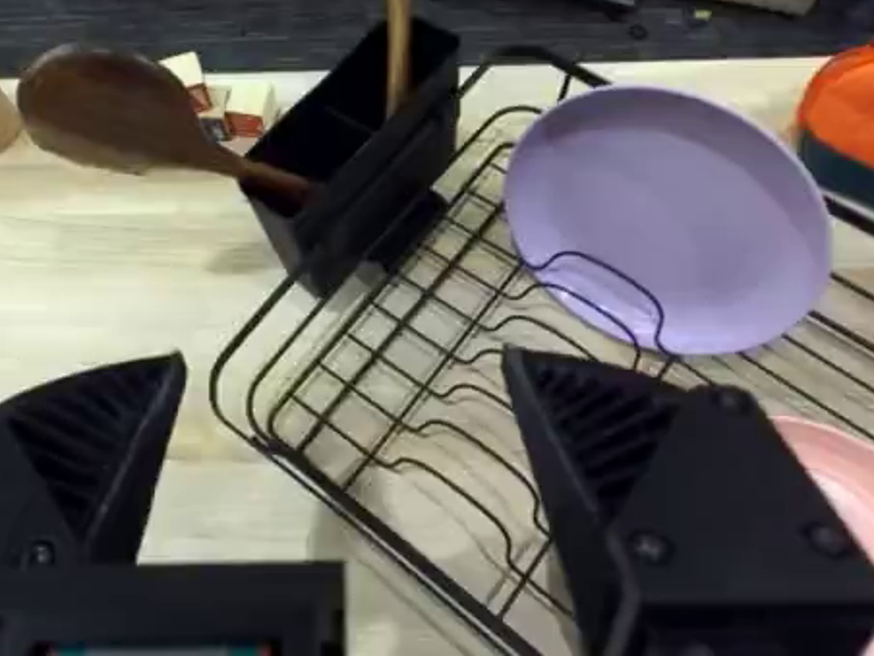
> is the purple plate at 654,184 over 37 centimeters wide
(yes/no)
No
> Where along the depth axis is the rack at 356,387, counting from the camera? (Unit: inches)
18.3 inches
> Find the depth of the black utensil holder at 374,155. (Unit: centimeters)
40.0 centimeters
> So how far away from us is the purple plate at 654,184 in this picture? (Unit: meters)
0.398 meters
